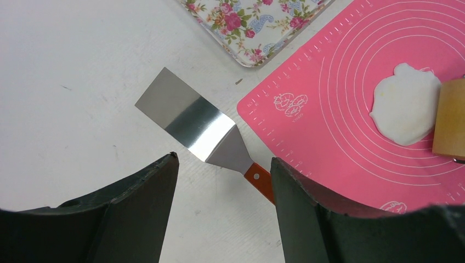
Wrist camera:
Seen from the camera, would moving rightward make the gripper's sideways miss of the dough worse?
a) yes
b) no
b

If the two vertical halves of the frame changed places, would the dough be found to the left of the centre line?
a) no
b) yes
b

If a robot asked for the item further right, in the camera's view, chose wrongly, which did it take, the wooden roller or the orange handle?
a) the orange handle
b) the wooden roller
a

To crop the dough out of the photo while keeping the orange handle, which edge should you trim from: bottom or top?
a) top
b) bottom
a

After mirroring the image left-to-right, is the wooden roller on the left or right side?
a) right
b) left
b

